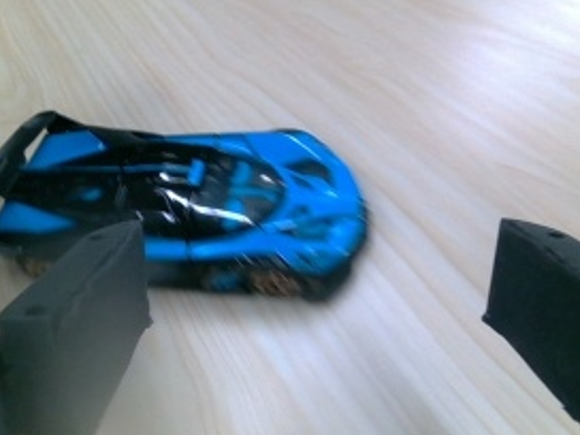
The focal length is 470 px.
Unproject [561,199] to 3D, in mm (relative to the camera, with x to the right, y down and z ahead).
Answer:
(110, -7, 189)

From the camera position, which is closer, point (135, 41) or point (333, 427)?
point (333, 427)

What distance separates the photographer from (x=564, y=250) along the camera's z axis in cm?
8.3

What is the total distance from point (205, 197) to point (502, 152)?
132mm

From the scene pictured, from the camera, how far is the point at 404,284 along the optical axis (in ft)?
0.568

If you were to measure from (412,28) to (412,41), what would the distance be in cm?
1.3

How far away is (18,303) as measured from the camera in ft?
0.216

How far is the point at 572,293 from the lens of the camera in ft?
0.251

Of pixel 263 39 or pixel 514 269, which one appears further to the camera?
pixel 263 39

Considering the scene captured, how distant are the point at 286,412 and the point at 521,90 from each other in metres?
0.188

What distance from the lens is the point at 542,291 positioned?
83 millimetres

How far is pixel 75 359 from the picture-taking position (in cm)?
6.7

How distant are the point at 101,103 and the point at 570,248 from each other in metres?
0.242

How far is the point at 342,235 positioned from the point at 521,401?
0.253 ft

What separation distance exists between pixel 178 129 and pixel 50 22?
16.0 cm

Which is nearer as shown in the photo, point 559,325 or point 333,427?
point 559,325

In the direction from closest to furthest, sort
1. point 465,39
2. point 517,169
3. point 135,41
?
point 517,169 < point 465,39 < point 135,41

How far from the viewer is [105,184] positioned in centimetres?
17.4

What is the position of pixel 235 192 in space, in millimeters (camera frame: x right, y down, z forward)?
(-20, -9, 173)

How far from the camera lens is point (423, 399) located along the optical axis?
14.8 centimetres

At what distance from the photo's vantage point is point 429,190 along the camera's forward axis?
0.198 metres

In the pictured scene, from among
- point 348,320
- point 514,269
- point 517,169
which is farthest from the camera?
point 517,169

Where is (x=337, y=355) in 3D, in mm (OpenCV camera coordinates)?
(16, 47, 159)
